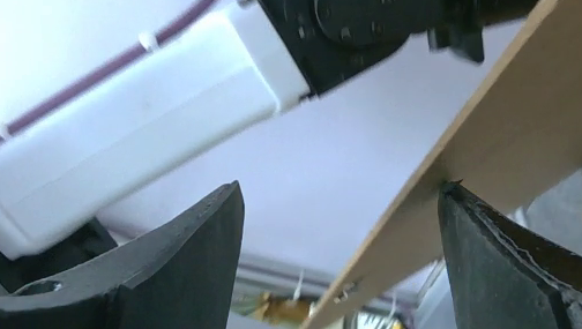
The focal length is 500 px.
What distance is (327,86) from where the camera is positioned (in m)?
0.230

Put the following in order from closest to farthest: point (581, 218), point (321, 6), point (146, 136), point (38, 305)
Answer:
1. point (38, 305)
2. point (321, 6)
3. point (146, 136)
4. point (581, 218)

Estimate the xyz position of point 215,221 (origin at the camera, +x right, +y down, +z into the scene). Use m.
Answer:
(-0.017, 0.013, 0.118)

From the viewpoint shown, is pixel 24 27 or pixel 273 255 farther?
pixel 273 255

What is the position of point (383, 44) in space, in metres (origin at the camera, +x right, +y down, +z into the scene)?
(0.043, -0.055, 0.222)

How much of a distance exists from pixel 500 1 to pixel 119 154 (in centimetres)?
19.4

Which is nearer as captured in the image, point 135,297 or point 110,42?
point 135,297

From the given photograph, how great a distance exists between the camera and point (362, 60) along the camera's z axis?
8.86 inches

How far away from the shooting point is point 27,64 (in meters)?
0.574

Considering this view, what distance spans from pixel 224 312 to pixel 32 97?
0.561 metres

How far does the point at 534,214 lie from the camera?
474 millimetres

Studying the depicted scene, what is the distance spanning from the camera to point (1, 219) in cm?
26.5

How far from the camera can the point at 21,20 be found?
0.539 m

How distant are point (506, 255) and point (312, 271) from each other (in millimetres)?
644

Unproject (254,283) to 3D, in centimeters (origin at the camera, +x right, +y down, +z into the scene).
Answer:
(-4.6, 15.7, 68.2)

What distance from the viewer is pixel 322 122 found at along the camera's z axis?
1.866 ft

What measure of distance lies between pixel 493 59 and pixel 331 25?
0.330 metres

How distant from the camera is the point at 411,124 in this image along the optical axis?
55.3 cm

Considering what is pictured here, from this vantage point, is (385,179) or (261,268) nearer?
(385,179)

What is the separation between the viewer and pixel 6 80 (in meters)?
0.592

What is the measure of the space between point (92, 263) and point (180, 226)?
22 millimetres

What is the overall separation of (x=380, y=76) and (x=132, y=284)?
470 mm

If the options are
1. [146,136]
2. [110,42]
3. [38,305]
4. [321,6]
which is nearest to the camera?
[38,305]
